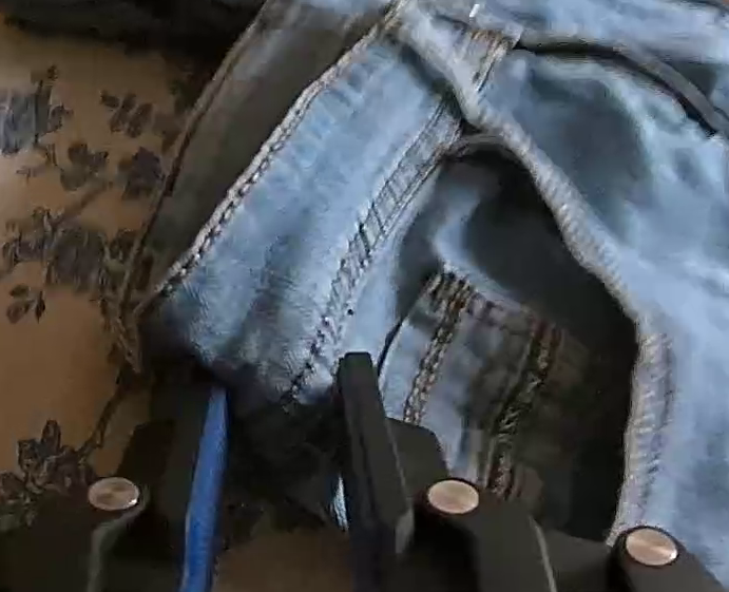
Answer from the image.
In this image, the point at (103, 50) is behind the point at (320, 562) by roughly 8.8 centimeters.
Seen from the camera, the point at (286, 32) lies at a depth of 18.6 centimeters.
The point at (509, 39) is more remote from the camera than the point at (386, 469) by 14.5 centimeters.
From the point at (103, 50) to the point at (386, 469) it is 20.1 centimeters.
